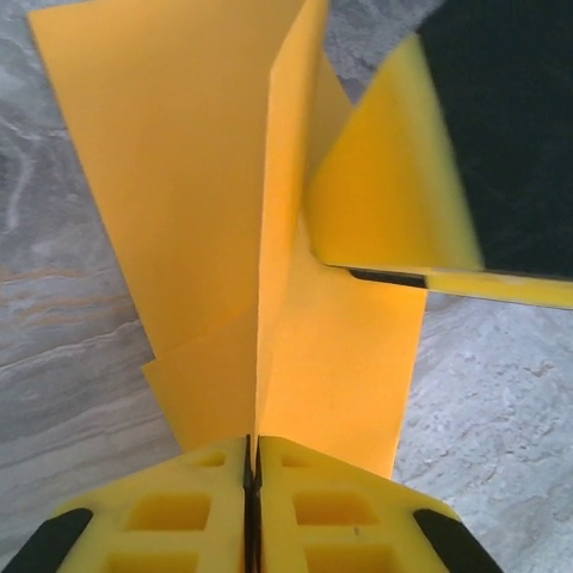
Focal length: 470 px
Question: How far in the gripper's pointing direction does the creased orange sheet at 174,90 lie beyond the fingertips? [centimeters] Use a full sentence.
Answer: Projected onto the approach axis, the distance from the fingertips to the creased orange sheet at 174,90 comes to 7.9 centimeters.

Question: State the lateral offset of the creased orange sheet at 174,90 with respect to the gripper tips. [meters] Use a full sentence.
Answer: The off-center distance of the creased orange sheet at 174,90 from the gripper centerline is 0.023 meters left.

